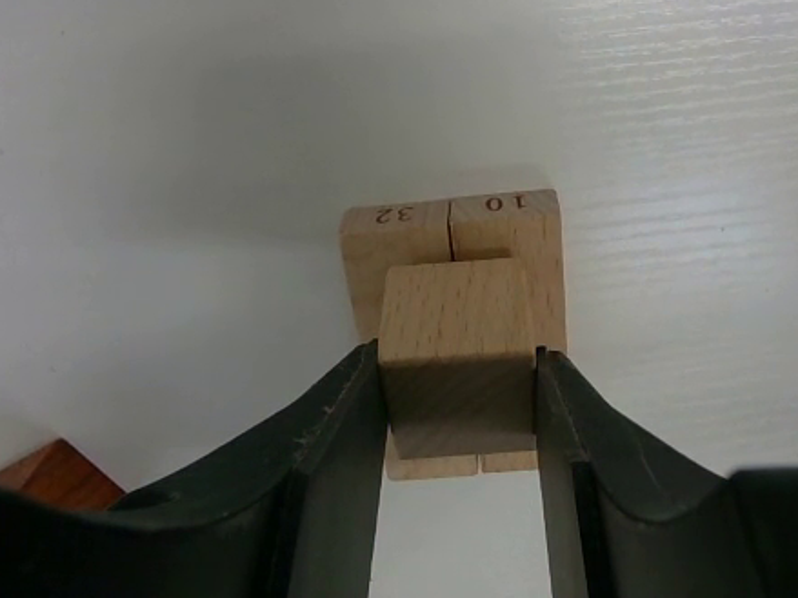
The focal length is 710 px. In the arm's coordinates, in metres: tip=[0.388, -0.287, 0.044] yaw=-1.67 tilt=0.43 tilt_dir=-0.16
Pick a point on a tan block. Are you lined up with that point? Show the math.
Tan block: pixel (455, 324)
Going straight down, the gripper lands at: (459, 360)
Offset right in the picture ≈ 0.000 m
Offset up in the picture ≈ 0.011 m
Picture right, in the arm's axes = (cos(yaw), sin(yaw)) = (cos(-1.67), sin(-1.67)) = (-0.099, -0.995)
Picture up, in the arm's axes = (-sin(yaw), cos(yaw)) = (0.995, -0.099)
Move = offset right × picture right + offset up × picture up = 0.000 × (-0.099, -0.995) + 0.011 × (0.995, -0.099) = (0.011, -0.001) m
New position = tip + move = (0.388, -0.287) + (0.011, -0.001) = (0.399, -0.288) m
Distance to move = √(0.011² + (-0.001)²) = 0.011 m
Lined up (within 0.02 m)? 0.011 < 0.02, so yes
